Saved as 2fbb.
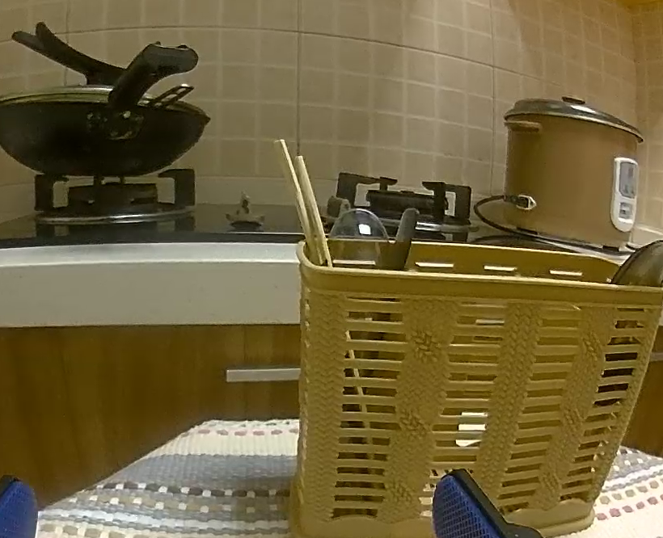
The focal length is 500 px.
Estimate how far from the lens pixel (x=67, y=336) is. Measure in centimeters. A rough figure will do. about 35 centimeters
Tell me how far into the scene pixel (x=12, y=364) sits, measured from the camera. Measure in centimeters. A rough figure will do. about 35 centimeters
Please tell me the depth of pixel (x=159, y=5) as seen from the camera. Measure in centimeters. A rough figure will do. about 83 centimeters
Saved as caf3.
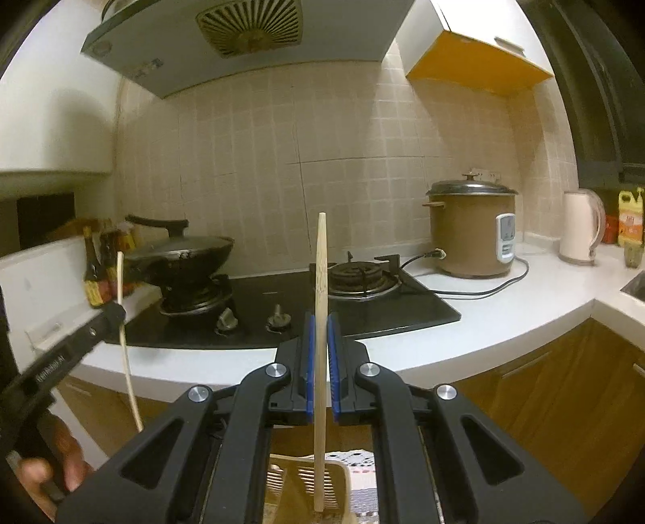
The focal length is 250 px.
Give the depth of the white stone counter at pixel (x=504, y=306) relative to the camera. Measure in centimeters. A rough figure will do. about 38 centimeters
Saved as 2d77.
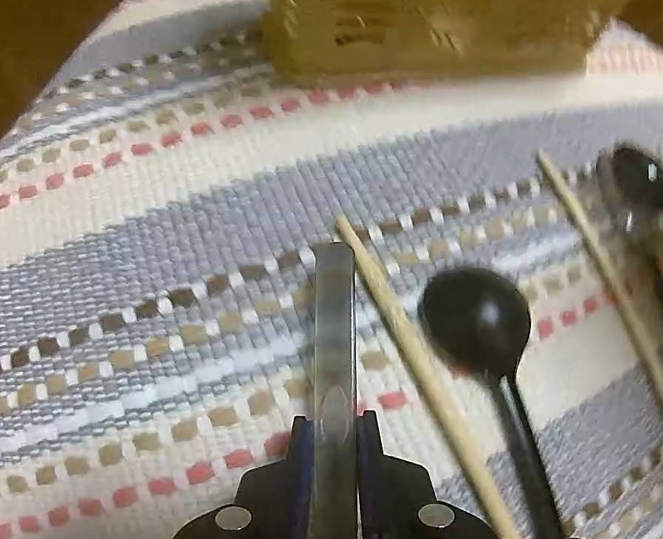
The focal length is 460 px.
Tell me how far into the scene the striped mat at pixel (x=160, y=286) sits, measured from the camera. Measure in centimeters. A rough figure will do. about 15 centimeters
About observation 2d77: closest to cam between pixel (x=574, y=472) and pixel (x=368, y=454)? pixel (x=368, y=454)
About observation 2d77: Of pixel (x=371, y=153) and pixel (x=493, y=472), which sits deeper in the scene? pixel (x=371, y=153)
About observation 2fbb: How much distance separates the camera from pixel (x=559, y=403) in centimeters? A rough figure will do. about 22 centimeters
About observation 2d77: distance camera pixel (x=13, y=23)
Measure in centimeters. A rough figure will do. about 23 centimeters
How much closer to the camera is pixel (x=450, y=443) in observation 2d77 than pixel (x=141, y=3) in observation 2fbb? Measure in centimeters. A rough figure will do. 68 centimeters
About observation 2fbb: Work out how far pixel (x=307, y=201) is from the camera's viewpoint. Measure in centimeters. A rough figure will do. about 25 centimeters
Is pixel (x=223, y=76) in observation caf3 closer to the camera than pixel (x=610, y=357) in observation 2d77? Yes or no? no
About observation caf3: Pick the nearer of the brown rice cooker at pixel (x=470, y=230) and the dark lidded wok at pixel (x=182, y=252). the dark lidded wok
